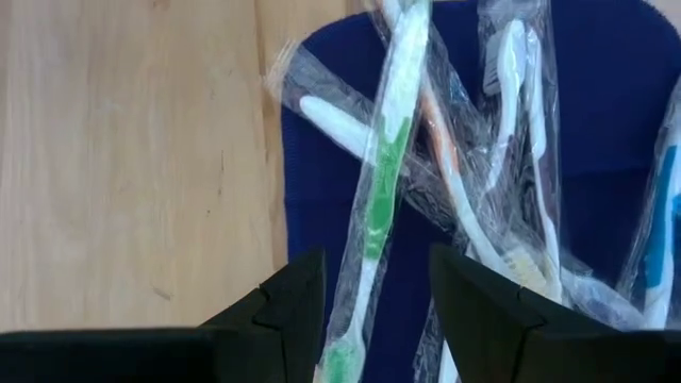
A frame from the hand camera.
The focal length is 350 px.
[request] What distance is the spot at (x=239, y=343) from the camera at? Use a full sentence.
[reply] The image puts the spot at (x=239, y=343) at a depth of 4.2 cm.
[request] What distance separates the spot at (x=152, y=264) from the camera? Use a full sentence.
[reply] In this image, the depth of the spot at (x=152, y=264) is roughly 16.4 cm.
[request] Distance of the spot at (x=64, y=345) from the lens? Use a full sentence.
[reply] From the lens, the spot at (x=64, y=345) is about 3.6 cm away.
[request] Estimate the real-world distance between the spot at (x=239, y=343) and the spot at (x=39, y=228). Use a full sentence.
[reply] The spot at (x=39, y=228) lies at a distance from the spot at (x=239, y=343) of about 19.0 cm.
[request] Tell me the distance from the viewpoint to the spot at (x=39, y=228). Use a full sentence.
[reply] Measured from the camera, the spot at (x=39, y=228) is 17.1 cm away.
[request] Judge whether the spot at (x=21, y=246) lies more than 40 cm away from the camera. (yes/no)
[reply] No
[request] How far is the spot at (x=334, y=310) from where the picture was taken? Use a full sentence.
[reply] The scene depth at the spot at (x=334, y=310) is 15.0 cm.
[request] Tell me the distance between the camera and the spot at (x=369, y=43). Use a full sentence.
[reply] Seen from the camera, the spot at (x=369, y=43) lies at a depth of 17.1 cm.
